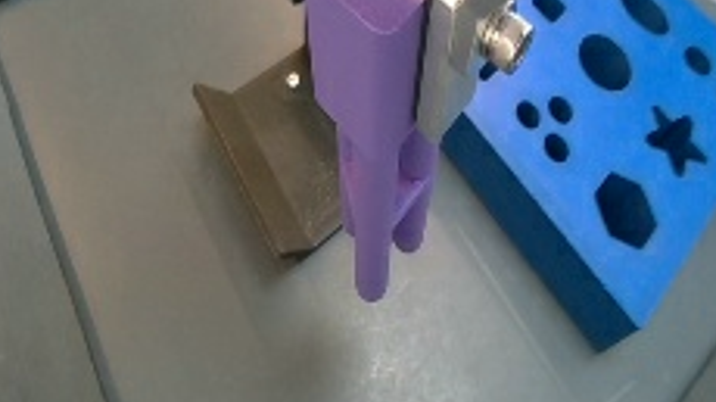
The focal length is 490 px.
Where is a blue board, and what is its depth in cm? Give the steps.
Pixel: (630, 116)
Edges: (513, 235), (712, 24)
Apparent span = √((712 − 513)² + (235 − 24)²) = 290 px
Real span ≈ 22.9 cm
Distance = focal length × real span ÷ apparent span = 490 × 22.9 ÷ 290 = 38.7 cm
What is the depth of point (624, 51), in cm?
38.8
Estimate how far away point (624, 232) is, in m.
0.359
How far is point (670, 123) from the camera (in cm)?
36.6
